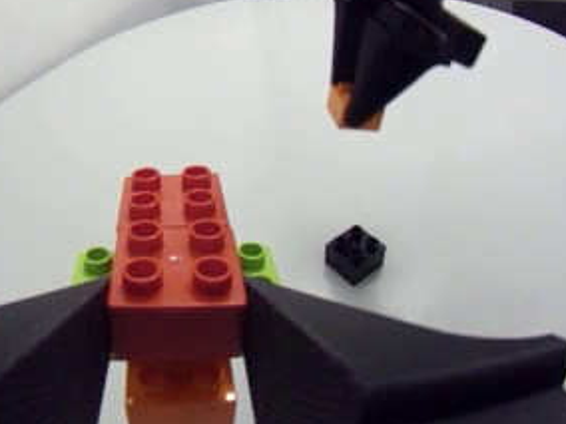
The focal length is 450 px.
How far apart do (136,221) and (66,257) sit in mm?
265

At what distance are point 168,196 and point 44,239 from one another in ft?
0.906

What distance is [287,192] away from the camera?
0.397 m

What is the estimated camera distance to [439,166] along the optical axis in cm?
41.2

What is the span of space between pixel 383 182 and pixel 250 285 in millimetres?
313

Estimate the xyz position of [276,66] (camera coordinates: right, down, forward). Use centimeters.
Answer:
(-0.5, -19.7, 60.0)

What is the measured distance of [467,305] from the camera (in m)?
0.294

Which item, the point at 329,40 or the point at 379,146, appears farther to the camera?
the point at 329,40

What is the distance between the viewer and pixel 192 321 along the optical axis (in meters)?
0.104

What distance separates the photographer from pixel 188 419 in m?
0.113

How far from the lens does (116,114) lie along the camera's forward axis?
0.530m

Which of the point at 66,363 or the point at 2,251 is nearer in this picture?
the point at 66,363

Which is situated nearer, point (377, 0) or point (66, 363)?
point (66, 363)

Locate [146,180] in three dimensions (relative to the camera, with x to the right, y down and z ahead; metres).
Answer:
(-0.045, -0.010, 0.145)

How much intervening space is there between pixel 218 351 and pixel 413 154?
1.187 ft

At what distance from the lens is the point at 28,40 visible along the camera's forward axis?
2.094ft

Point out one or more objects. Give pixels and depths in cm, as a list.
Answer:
- lime brick [92, 263]: 12.6 cm
- bottom orange brick [180, 401]: 10.9 cm
- red two-by-four [180, 243]: 12.1 cm

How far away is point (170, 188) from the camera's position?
149 millimetres
